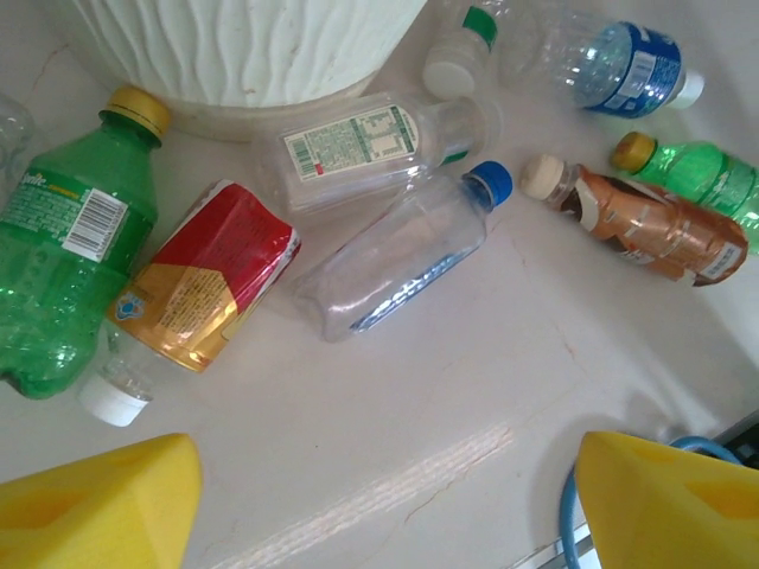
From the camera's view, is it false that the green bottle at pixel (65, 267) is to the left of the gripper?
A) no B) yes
A
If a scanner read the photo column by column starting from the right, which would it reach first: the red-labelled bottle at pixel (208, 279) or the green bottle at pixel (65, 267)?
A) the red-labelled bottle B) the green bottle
A
